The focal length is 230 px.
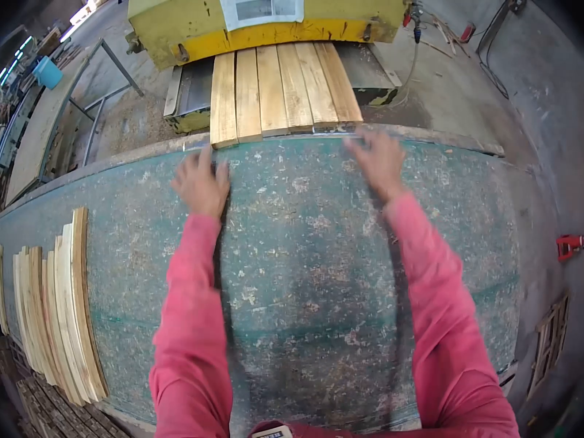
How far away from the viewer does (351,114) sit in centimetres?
46.3

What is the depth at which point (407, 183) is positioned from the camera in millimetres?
443

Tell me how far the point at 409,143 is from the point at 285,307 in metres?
0.46

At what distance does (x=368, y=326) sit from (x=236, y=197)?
0.36 meters

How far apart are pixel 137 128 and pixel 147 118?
106 mm

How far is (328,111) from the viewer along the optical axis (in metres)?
0.46

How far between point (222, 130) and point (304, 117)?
178mm

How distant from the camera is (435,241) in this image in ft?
0.95

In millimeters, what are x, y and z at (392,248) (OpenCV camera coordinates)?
(203, 57, 419)

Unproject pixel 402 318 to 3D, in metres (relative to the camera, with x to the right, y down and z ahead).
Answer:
(0.226, 0.200, 0.387)

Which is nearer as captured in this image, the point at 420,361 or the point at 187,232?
the point at 420,361

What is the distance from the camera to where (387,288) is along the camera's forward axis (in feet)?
1.31

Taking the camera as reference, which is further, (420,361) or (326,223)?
(326,223)

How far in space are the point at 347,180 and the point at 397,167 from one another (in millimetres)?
116

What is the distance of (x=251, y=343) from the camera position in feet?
1.22

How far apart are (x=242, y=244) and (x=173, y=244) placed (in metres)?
0.15

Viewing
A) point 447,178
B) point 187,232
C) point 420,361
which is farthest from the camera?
point 447,178

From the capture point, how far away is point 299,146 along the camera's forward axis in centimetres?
45.8

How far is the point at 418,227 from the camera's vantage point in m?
0.31

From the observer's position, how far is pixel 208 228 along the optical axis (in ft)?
1.15

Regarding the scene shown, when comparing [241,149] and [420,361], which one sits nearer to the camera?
[420,361]

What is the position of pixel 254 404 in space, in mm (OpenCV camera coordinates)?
(-76, 375, 338)

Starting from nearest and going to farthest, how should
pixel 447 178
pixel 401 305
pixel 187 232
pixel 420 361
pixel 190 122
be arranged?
pixel 420 361, pixel 187 232, pixel 401 305, pixel 447 178, pixel 190 122
